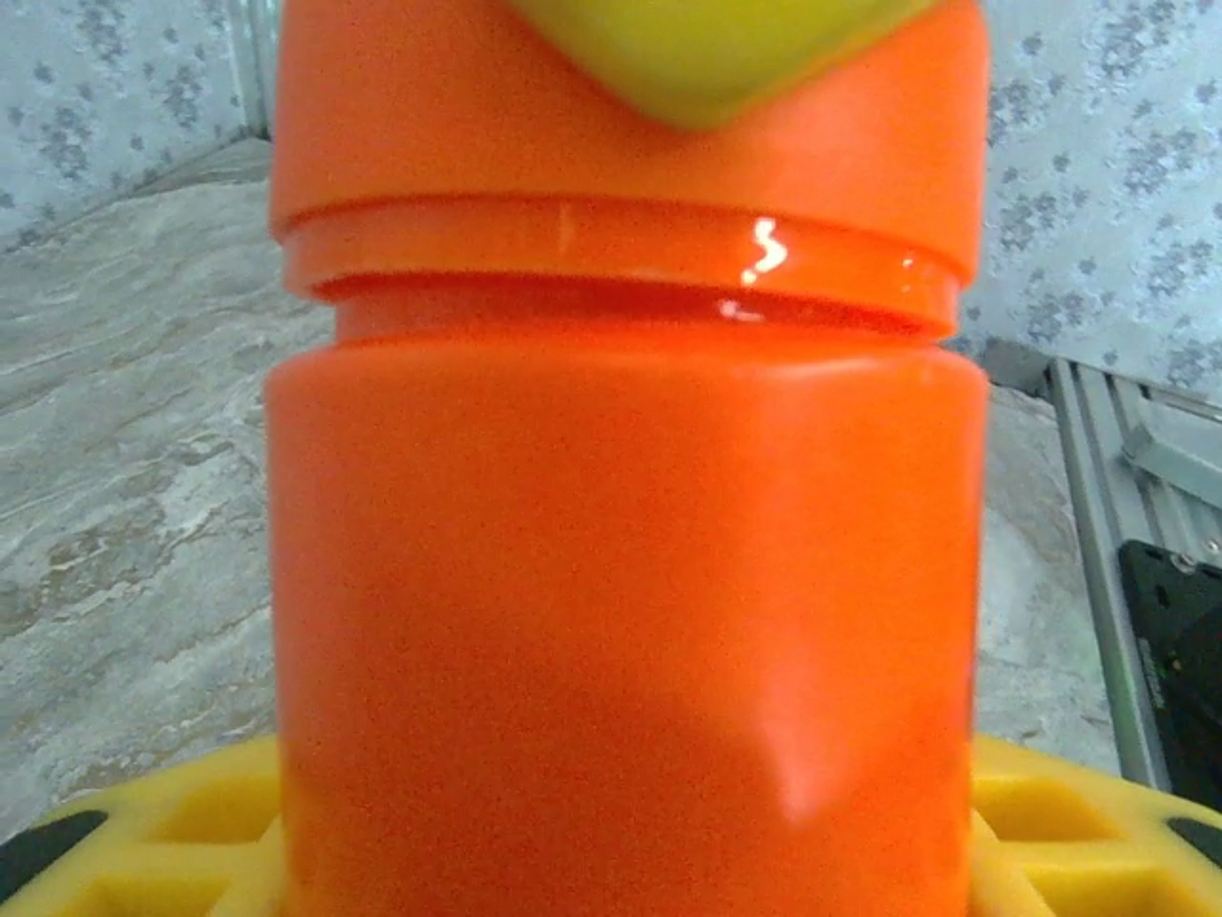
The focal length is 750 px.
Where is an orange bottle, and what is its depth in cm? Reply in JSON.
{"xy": [625, 453], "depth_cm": 4.4}
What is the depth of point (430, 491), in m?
0.046
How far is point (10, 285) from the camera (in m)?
0.457
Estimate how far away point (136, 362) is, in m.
0.431
